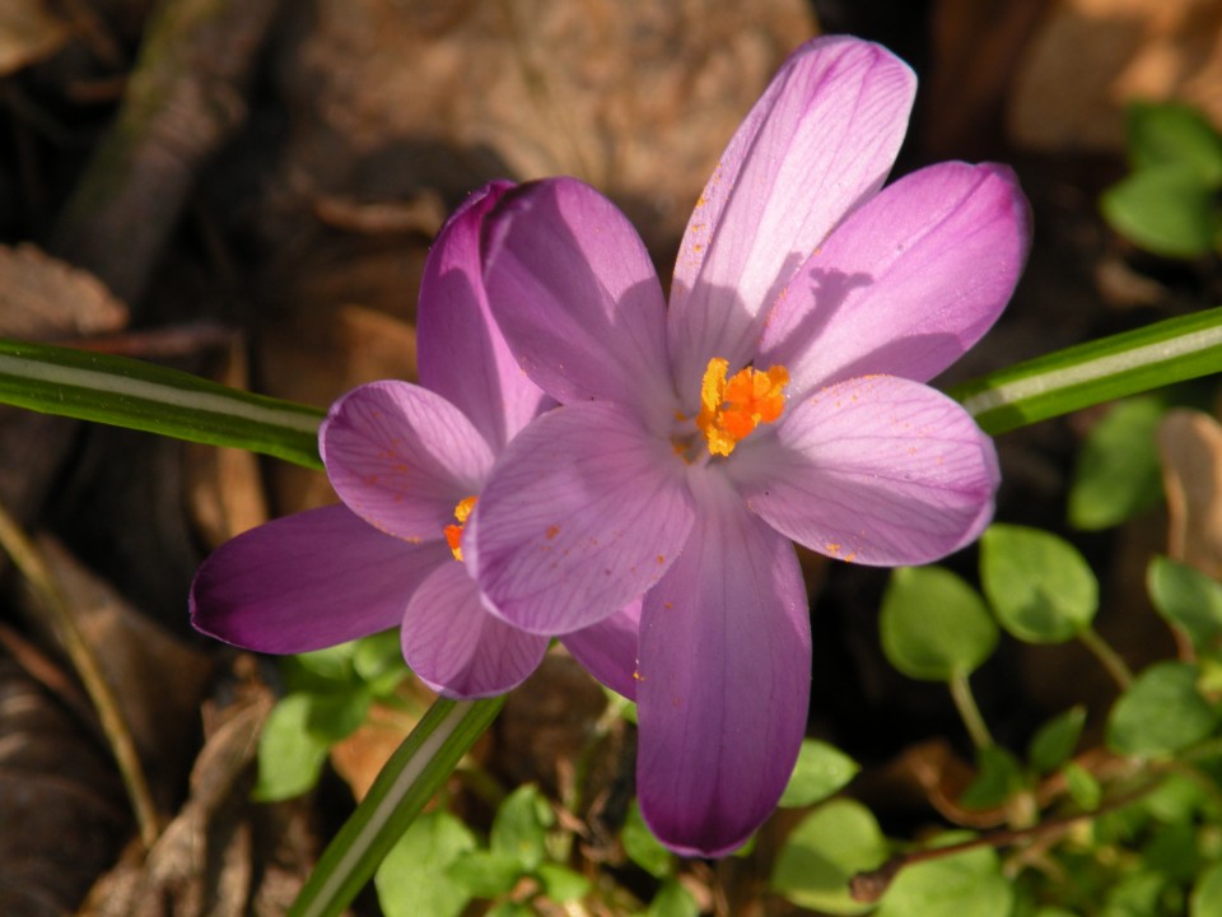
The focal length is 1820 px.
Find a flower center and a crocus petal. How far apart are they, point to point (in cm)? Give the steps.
Flower center: at (738, 403), depth ≈ 14.5 cm
Crocus petal: at (721, 682), depth ≈ 13.8 cm
Difference in the image plane ≈ 2.1 cm
Depth difference = 14.5 - 13.8 = 0.7 cm
Distance = √(difference in the image plane² + depth difference²) = √(2.1² + 0.7²) = 2.2 cm
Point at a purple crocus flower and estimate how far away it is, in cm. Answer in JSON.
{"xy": [741, 413], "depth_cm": 14.4}
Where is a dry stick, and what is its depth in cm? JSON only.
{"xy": [989, 838], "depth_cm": 16.9}
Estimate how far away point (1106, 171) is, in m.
0.242
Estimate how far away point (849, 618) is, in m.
0.207
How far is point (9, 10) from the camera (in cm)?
21.2
